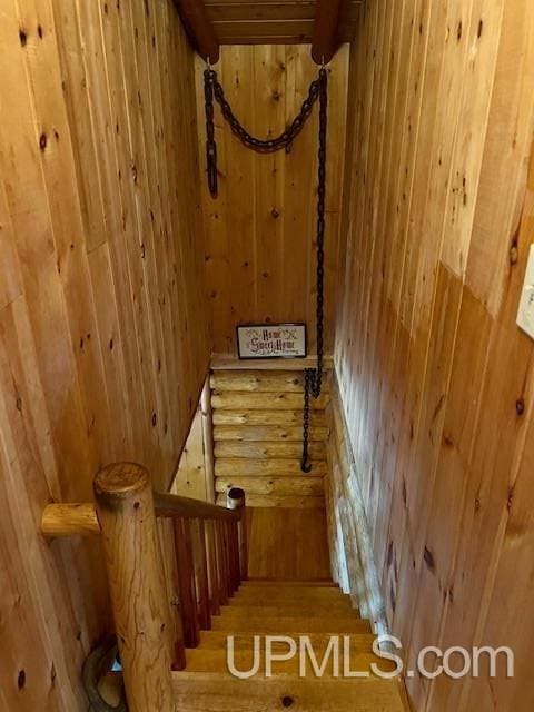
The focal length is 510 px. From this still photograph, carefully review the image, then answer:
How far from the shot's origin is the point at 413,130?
60.0 inches

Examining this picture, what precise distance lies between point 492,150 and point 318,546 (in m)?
3.77

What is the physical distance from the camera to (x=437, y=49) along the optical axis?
4.26ft

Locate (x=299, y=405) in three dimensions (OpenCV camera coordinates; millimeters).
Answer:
(266, 402, 4129)

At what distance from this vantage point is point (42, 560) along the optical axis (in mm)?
1051

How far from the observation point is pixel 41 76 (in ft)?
3.68

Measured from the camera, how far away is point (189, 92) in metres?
2.90

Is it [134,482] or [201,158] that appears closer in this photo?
[134,482]

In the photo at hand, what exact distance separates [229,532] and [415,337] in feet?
5.29

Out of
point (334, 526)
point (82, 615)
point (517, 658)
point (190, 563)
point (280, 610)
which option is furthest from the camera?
point (334, 526)

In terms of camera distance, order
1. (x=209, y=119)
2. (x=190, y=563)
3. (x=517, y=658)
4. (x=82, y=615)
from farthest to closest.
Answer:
(x=209, y=119) → (x=190, y=563) → (x=82, y=615) → (x=517, y=658)

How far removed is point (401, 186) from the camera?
1687mm

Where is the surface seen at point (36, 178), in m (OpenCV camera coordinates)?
(-0.50, -0.38, 1.10)

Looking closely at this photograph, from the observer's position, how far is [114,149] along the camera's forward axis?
1.62 m

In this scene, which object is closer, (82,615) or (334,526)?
(82,615)

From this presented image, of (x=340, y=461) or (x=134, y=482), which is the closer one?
(x=134, y=482)

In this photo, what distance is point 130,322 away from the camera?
5.96 feet

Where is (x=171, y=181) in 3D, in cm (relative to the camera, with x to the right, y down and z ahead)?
(-46, -85, 247)

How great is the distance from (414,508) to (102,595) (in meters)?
0.90

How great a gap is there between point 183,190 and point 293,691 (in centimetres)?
231

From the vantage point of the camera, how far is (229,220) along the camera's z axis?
11.1 feet

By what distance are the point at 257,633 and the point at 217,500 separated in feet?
8.86

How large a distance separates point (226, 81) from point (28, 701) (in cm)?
311
